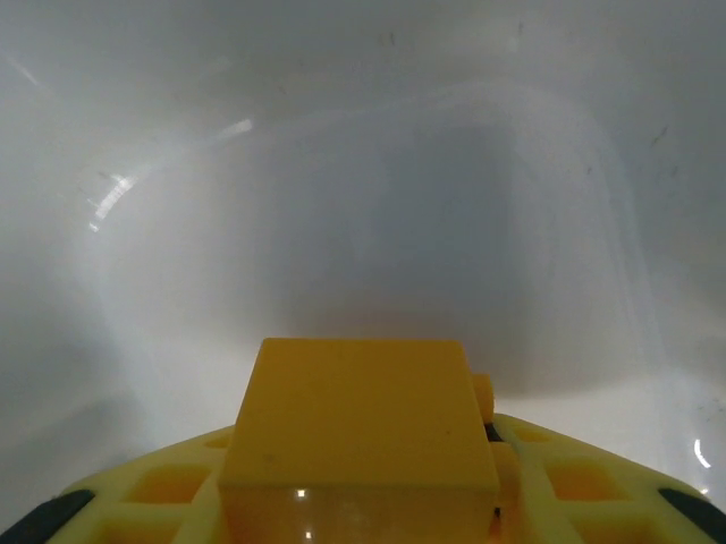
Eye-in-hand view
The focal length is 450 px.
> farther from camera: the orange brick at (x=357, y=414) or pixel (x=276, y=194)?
pixel (x=276, y=194)
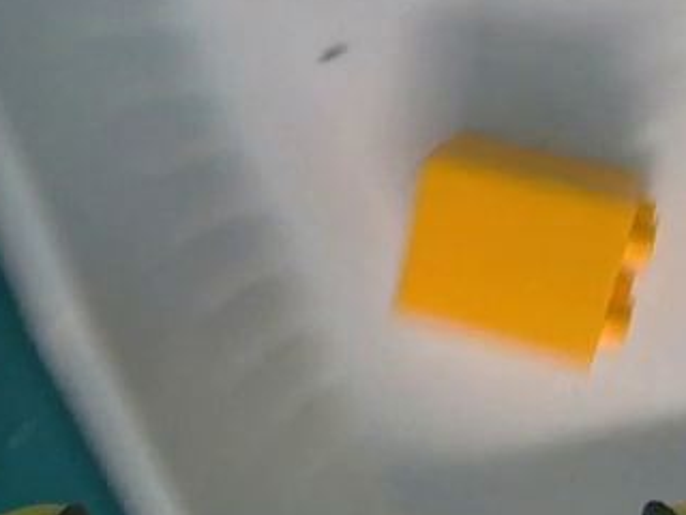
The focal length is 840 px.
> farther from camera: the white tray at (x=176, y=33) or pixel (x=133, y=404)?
white tray at (x=176, y=33)
